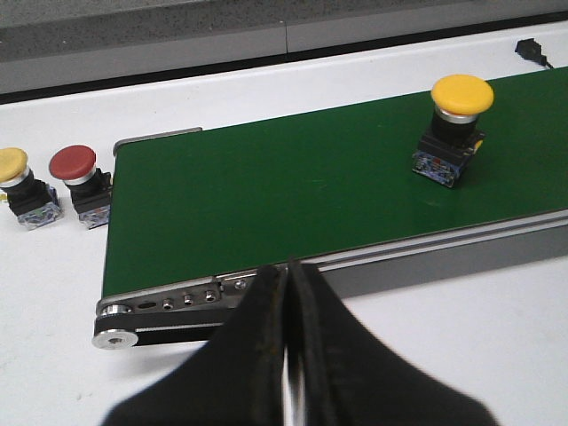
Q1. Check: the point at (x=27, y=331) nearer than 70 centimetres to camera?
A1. Yes.

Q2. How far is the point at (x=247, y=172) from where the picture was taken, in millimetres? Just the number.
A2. 355

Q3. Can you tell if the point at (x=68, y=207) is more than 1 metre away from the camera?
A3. No.

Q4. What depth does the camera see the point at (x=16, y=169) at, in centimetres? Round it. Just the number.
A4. 37

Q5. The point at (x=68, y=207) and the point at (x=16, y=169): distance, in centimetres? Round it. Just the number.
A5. 7

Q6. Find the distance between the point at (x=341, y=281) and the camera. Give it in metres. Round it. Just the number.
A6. 0.35

